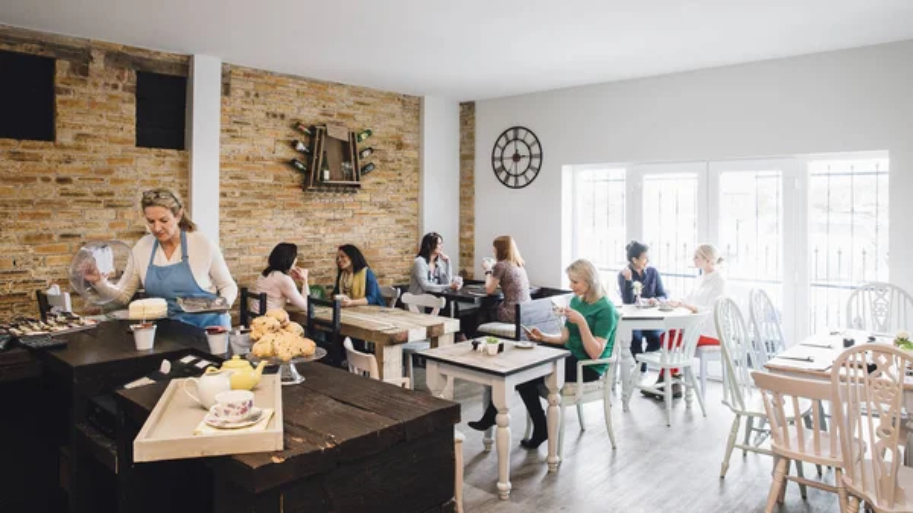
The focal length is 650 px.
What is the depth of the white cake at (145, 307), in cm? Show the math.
Opposite edges: (128, 309), (167, 308)
True size ≈ 18.7 cm
Size in the image = √((167 - 128)² + (309 - 308)²) = 39 px
Distance from the camera = focal length · true size / size in the image = 650 · 18.7 / 39 = 311.7 cm
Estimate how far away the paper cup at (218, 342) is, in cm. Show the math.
Opposite edges: (217, 326), (217, 355)
True size ≈ 12.1 cm
Size in the image = 355 - 326 = 29 px
Distance from the camera = focal length · true size / size in the image = 650 · 12.1 / 29 = 271.2 cm
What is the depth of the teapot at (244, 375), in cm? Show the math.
Opposite edges: (220, 367), (265, 366)
True size ≈ 13.4 cm
Size in the image = √((265 - 220)² + (367 - 366)²) = 45 px
Distance from the camera = focal length · true size / size in the image = 650 · 13.4 / 45 = 193.6 cm
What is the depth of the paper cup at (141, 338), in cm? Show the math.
Opposite edges: (143, 323), (143, 351)
True size ≈ 11.6 cm
Size in the image = 351 - 323 = 28 px
Distance from the camera = focal length · true size / size in the image = 650 · 11.6 / 28 = 269.3 cm
